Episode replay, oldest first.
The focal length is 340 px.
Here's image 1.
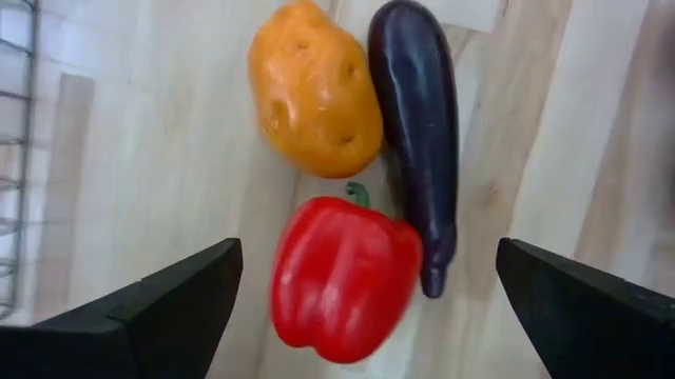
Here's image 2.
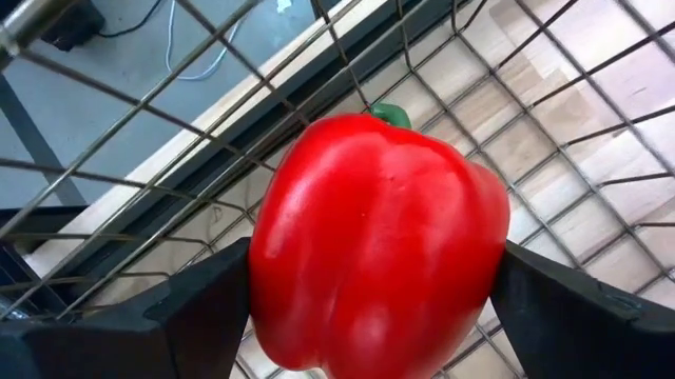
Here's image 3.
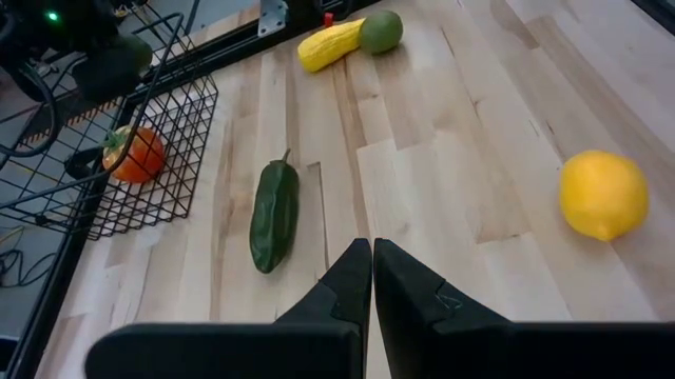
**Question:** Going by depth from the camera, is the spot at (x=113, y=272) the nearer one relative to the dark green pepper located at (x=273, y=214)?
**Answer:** Nope.

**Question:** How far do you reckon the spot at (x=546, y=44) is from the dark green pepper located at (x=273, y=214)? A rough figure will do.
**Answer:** Around 343 millimetres.

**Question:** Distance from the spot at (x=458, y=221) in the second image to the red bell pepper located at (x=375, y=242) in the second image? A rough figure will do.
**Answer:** Around 21 millimetres.

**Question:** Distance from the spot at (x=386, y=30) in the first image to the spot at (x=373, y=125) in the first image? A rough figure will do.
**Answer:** Around 49 millimetres.

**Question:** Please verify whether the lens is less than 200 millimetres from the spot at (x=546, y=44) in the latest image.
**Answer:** Nope.

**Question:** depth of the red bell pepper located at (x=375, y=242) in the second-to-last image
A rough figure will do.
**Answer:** Around 84 millimetres.

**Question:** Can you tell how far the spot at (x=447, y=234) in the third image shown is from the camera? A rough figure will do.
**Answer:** Around 297 millimetres.

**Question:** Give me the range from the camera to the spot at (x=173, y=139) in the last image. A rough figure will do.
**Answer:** Around 528 millimetres.

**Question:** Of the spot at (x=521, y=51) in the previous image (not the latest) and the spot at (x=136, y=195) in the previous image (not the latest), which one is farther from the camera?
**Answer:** The spot at (x=521, y=51) in the previous image (not the latest).

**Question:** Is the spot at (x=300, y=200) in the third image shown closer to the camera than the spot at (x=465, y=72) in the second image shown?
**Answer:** Nope.

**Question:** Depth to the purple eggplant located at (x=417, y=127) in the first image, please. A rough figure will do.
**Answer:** Around 179 millimetres.

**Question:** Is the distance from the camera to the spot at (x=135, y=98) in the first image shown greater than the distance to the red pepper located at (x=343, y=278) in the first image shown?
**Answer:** Yep.

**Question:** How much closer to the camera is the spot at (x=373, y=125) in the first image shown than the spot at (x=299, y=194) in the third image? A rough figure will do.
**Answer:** 202 millimetres.

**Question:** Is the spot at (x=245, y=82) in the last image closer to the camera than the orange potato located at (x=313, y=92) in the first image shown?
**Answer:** Nope.

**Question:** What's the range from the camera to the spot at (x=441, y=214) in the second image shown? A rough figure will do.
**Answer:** Around 83 millimetres.

